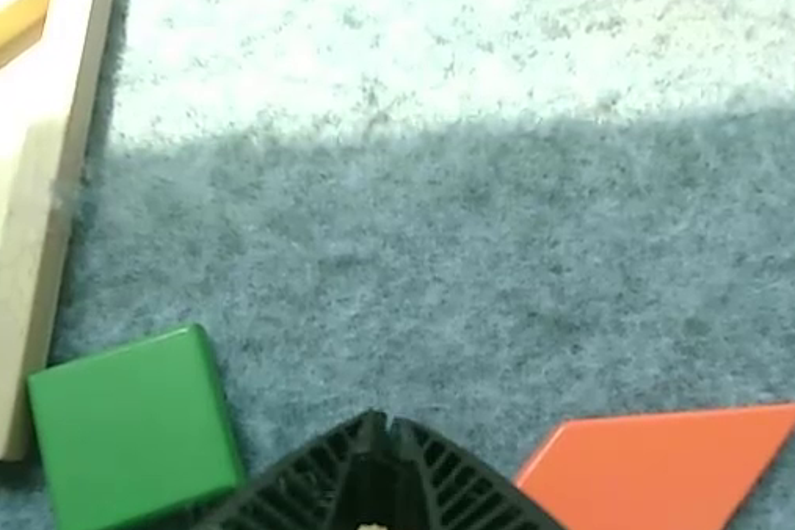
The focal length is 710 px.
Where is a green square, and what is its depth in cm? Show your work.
Pixel: (137, 433)
Endpoints: (43, 463), (227, 407)
Span in the image = √((227 - 43)² + (463 - 407)²) = 192 px
Physical span ≈ 3.6 cm
Depth = focal length · physical span / span in the image = 710 · 3.6 / 192 = 13.3 cm
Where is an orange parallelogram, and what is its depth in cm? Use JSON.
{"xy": [660, 472], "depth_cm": 13.4}
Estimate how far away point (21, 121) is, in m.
0.162
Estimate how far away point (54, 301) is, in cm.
14.9
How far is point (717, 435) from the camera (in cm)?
13.6
